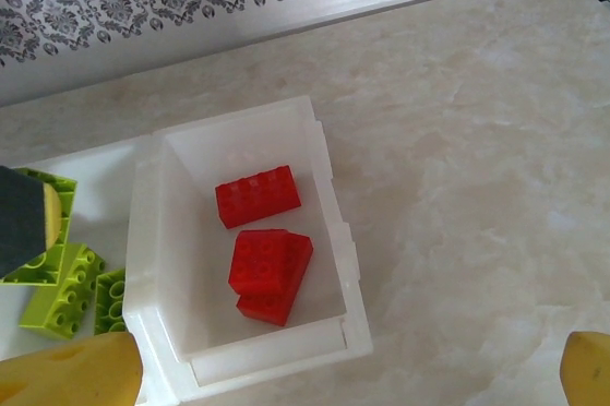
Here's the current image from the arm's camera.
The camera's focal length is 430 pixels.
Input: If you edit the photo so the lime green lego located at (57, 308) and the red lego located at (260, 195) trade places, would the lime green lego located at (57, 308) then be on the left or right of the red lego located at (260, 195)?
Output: right
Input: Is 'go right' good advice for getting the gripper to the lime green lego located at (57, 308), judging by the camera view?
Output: no
